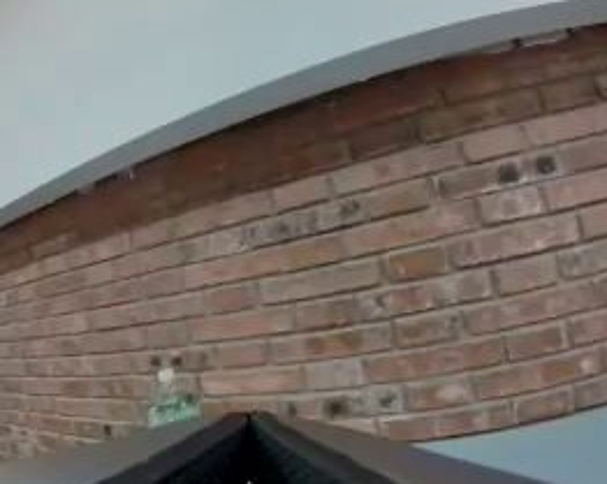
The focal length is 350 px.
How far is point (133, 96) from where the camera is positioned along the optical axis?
0.643m

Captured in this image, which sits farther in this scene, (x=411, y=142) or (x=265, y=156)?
(x=265, y=156)

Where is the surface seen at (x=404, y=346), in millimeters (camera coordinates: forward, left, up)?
(631, -187, -189)

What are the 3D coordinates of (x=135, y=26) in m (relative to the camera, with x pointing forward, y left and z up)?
(0.654, 0.362, 0.490)

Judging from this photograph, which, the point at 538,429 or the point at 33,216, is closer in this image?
the point at 538,429

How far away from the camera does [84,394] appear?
81.6 cm

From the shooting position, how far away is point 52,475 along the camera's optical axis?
53mm

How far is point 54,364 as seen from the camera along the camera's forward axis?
2.791 ft

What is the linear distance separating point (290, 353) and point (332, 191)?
0.328 m

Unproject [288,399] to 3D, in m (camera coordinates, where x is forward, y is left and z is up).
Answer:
(0.677, 0.025, -0.319)

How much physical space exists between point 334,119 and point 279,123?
0.115m

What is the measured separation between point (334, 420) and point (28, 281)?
975mm

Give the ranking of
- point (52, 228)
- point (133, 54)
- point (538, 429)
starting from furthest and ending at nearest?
point (52, 228) → point (133, 54) → point (538, 429)

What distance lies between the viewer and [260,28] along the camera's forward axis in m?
0.577

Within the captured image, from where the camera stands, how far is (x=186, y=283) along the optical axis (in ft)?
2.447

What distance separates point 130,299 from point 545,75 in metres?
1.020

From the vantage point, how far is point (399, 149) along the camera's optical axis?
0.650 meters

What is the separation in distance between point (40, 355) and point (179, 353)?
1.793ft

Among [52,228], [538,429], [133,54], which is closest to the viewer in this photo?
[538,429]

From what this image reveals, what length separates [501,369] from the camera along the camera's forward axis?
588 millimetres

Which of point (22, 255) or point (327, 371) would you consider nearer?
point (327, 371)

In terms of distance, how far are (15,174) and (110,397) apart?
25.99 inches

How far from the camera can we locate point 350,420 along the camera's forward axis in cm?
64.5
